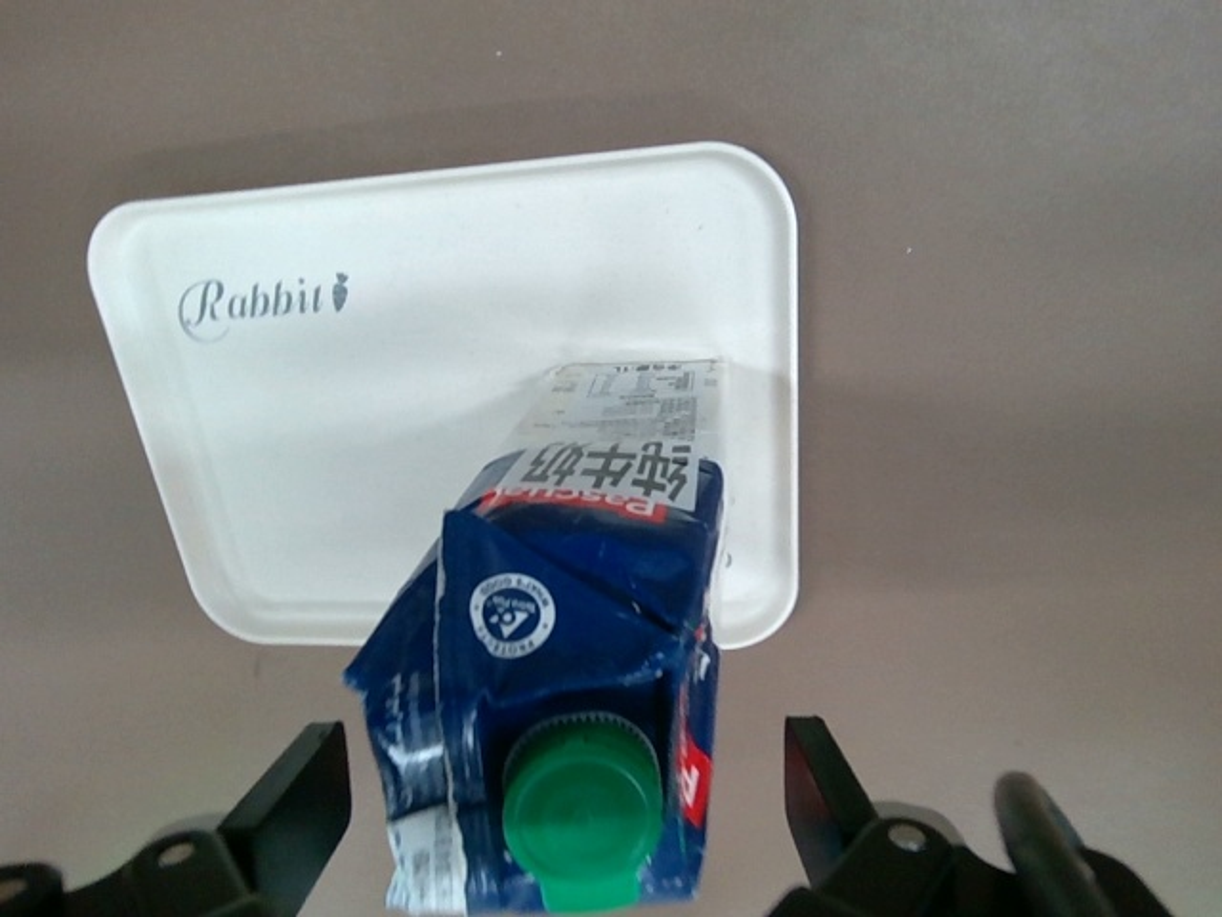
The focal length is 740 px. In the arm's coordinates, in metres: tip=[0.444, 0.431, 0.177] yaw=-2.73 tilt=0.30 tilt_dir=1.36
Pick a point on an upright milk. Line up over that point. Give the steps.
Upright milk: at (554, 690)
Where the gripper would land: (567, 730)
Offset right in the image ~ 0.002 m
Offset up in the image ~ 0.025 m
Image right, in the arm's axes = (cos(yaw), sin(yaw)) = (cos(-2.73), sin(-2.73)) = (-0.916, -0.400)
Image up, in the arm's axes = (-sin(yaw), cos(yaw)) = (0.400, -0.916)
Move = offset right * image right + offset up * image up = 0.002 * (-0.916, -0.400) + 0.025 * (0.400, -0.916) = (0.008, -0.024) m
New position = tip + move = (0.444, 0.431) + (0.008, -0.024) = (0.452, 0.407) m
Length of the move = sqrt(0.008**2 + (-0.024)**2) = 0.025 m
Already lined up (within 0.02 m)? 0.025 >= 0.02, so no
